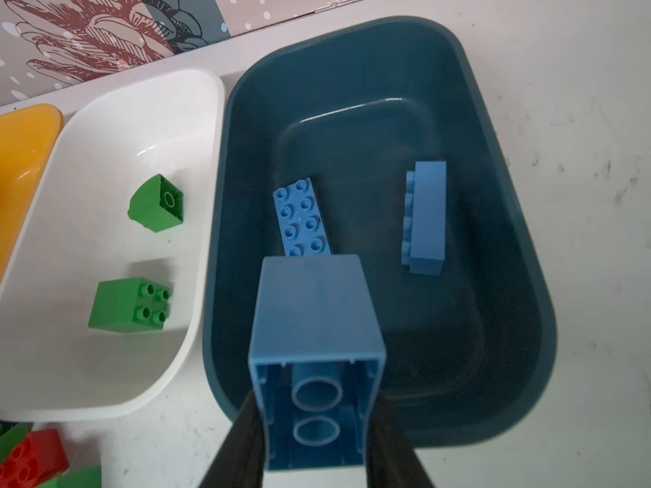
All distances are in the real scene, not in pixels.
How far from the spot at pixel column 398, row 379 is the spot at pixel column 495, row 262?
Approximately 3.3 inches.
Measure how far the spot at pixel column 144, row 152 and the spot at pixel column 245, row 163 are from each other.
Approximately 6.1 inches.
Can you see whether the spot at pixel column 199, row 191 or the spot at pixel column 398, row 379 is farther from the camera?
The spot at pixel column 199, row 191.
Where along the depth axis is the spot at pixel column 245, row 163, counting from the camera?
Approximately 9.0 inches.
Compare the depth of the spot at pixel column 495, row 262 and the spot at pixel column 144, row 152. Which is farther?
The spot at pixel column 144, row 152.
